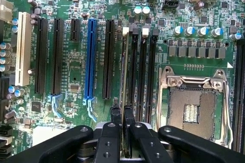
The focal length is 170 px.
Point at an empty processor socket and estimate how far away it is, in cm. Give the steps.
Pixel: (189, 107)
Opposite edges: (169, 111), (212, 114)
Size in the image = √((212 - 169)² + (114 - 111)²) = 43 px
True size ≈ 4.7 cm
Depth = focal length × true size / size in the image = 170 × 4.7 / 43 = 18.6 cm
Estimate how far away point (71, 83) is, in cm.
20.3
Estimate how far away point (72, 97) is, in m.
0.203
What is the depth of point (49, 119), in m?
0.206
